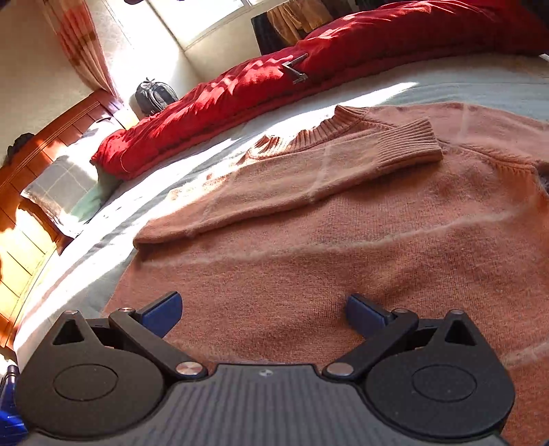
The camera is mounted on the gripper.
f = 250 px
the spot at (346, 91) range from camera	434mm
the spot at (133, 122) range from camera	1412mm
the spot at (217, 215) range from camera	283mm
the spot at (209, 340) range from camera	175mm
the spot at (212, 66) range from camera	2062mm
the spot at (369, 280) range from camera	142mm
